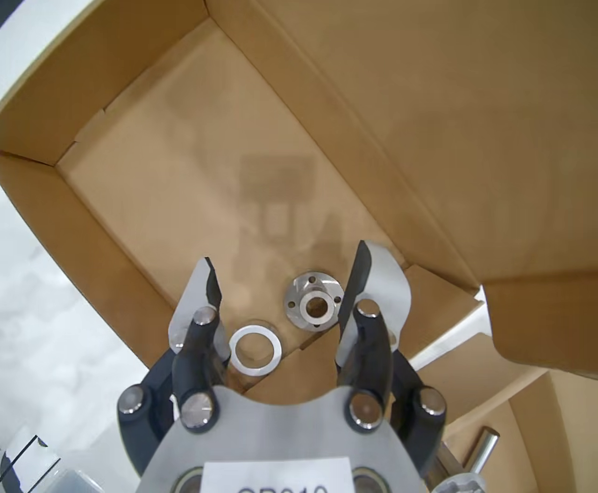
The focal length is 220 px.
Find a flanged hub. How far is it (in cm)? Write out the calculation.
Position in the image: (300, 291)
Endpoints: (305, 330), (319, 272)
Apparent size = sqrt((319 - 305)**2 + (330 - 272)**2) = 60 px
True size ~ 6.0 cm
Depth = focal length * true size / apparent size = 220 * 6.0 / 60 = 22.0 cm
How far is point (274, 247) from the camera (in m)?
0.217
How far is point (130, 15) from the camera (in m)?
0.157
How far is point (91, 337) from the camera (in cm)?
22.0
